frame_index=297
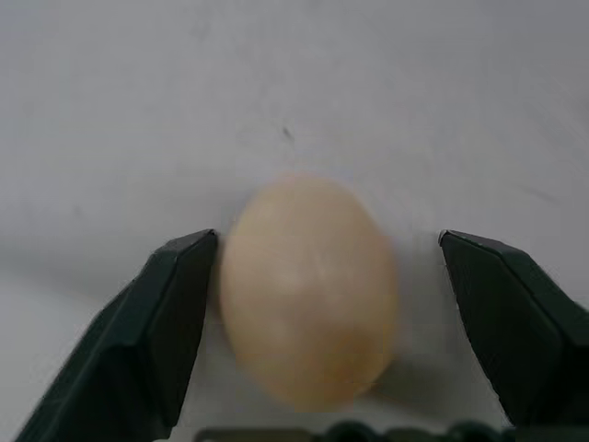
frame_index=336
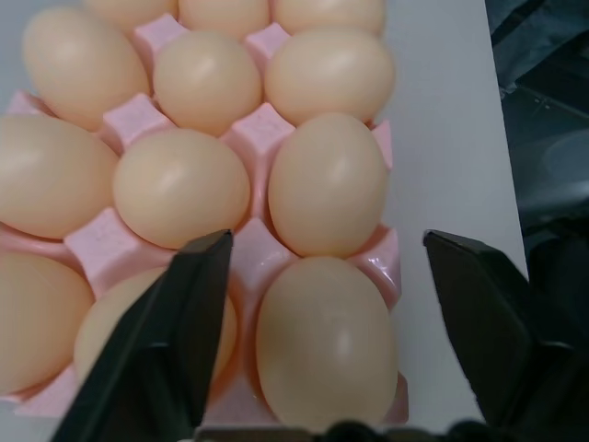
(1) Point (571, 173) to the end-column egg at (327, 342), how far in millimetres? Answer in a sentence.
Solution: A straight line from point (571, 173) to the end-column egg at (327, 342) would be 314 millimeters long.
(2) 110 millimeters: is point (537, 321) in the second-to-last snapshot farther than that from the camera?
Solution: No
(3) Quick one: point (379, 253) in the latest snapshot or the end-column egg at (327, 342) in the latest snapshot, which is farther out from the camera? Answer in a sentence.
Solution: Of the end-column egg at (327, 342) in the latest snapshot and point (379, 253) in the latest snapshot, the more distant from the viewpoint is point (379, 253) in the latest snapshot.
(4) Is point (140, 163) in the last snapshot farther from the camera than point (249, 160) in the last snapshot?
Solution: No
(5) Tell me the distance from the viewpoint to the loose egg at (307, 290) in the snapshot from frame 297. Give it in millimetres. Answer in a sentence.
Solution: Measured from the camera, the loose egg at (307, 290) in the snapshot from frame 297 is 75 millimeters away.
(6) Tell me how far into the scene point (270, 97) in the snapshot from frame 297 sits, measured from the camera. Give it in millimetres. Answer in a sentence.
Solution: From the lens, point (270, 97) in the snapshot from frame 297 is about 124 millimeters away.
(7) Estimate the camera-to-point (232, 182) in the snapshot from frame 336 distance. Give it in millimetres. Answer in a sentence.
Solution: Point (232, 182) in the snapshot from frame 336 appears at a camera distance of 110 millimeters.
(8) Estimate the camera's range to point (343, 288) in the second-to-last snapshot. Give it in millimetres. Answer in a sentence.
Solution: The estimated depth of point (343, 288) in the second-to-last snapshot from the camera is 76 millimeters.
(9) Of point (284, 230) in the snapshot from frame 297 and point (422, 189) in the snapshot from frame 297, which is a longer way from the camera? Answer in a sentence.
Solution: Comparing how far point (284, 230) in the snapshot from frame 297 and point (422, 189) in the snapshot from frame 297 are from the camera, the farther is point (422, 189) in the snapshot from frame 297.
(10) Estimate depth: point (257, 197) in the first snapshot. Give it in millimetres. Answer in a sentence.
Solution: Relative to the camera, point (257, 197) in the first snapshot sits at a depth of 111 millimeters.
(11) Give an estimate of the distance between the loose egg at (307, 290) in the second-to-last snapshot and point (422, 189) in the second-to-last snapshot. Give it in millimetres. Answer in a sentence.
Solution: The vector from the loose egg at (307, 290) in the second-to-last snapshot to point (422, 189) in the second-to-last snapshot has a length of 56 millimeters.
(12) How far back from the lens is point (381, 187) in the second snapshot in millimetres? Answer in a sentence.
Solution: Measured from the camera, point (381, 187) in the second snapshot is 105 millimeters away.
